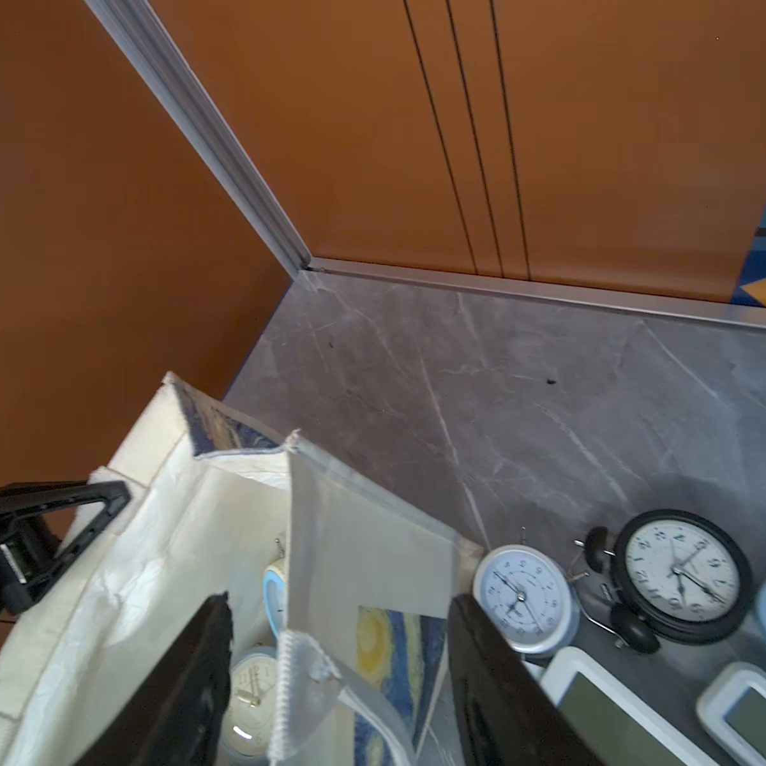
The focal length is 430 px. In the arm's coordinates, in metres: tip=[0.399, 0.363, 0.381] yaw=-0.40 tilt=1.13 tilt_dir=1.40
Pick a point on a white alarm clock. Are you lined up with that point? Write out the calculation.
White alarm clock: at (519, 588)
Spot straight below the gripper: (531, 679)
Gap right in the image ~ 0.009 m (measured parallel to the ground, though from here the point appears left of the landing spot)
Gap up in the image ~ 0.057 m
Image right, in the arm's axes = (cos(yaw), sin(yaw)) = (cos(-0.40), sin(-0.40)) = (0.921, -0.389)
Image up, in the arm's axes = (-sin(yaw), cos(yaw)) = (0.389, 0.921)
Move = gap right * image right + gap up * image up = 0.009 * (0.921, -0.389) + 0.057 * (0.389, 0.921) = (0.030, 0.049) m
Goal = tip + move = (0.399, 0.363) + (0.030, 0.049) = (0.429, 0.412) m
Distance to move = sqrt(0.030**2 + 0.049**2) = 0.057 m
Lined up (within 0.02 m)? 0.057 >= 0.02, so no
